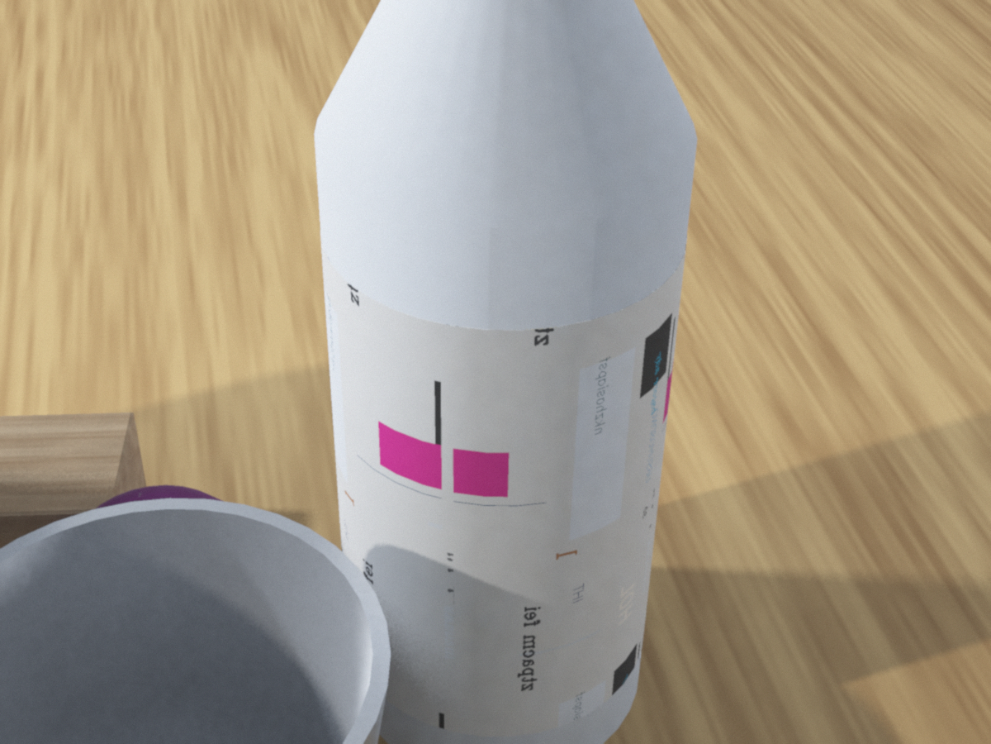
<question>For my depth test, please say which of the surface at (109,588) and the surface at (504,125) is the farther object. Answer in a sentence.</question>
<answer>Of the surface at (109,588) and the surface at (504,125), the more remote from the camera is the surface at (109,588).</answer>
<question>What's the range from the camera to the surface at (729,471)? Roughly is fine. Answer in a sentence.</question>
<answer>From the lens, the surface at (729,471) is about 41 centimeters away.</answer>
<question>Depth to the surface at (591,428), please. Roughly is fine. Answer in a sentence.</question>
<answer>From the lens, the surface at (591,428) is about 27 centimeters away.</answer>
